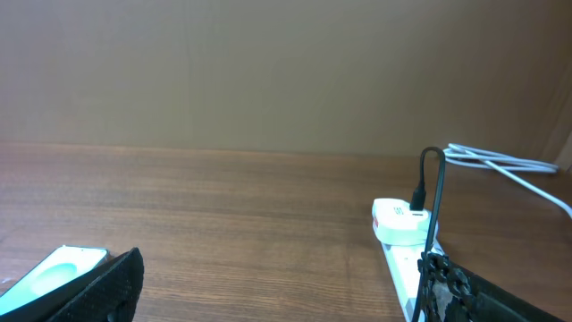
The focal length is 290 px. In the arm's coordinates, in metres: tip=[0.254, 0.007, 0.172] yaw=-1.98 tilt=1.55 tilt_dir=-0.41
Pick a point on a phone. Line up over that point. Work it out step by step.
Phone: pixel (72, 259)
Where the gripper would land: below the image
Error right in the image ≈ -0.243 m
Error up in the image ≈ 0.180 m
Image right, in the arm's axes = (cos(yaw), sin(yaw)) = (cos(-1.98), sin(-1.98)) = (-0.398, -0.917)
Image up, in the arm's axes = (-sin(yaw), cos(yaw)) = (0.917, -0.398)
Move = error right * image right + error up * image up = -0.243 * (-0.398, -0.917) + 0.180 * (0.917, -0.398) = (0.262, 0.151) m
Goal = tip + move = (0.254, 0.007) + (0.262, 0.151) = (0.516, 0.158) m
Length of the move = sqrt(0.262^2 + 0.151^2) = 0.302 m
Lined up to begin with (within 0.02 m)? 0.302 >= 0.02, so no
